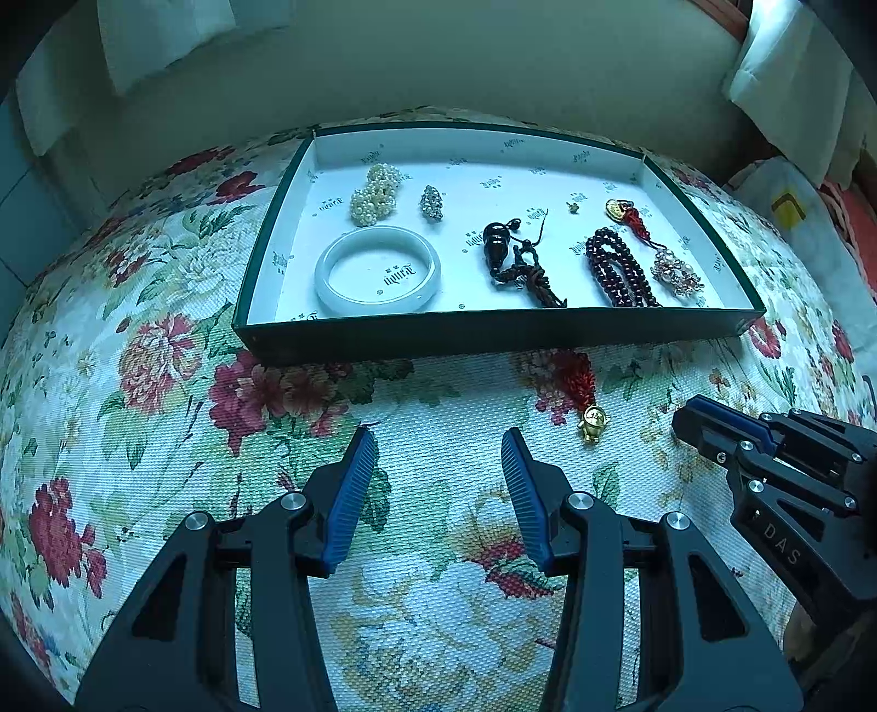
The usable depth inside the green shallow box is 3.4 centimetres.
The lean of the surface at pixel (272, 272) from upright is 7°.
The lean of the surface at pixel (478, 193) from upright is 90°.
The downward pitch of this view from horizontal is 59°.
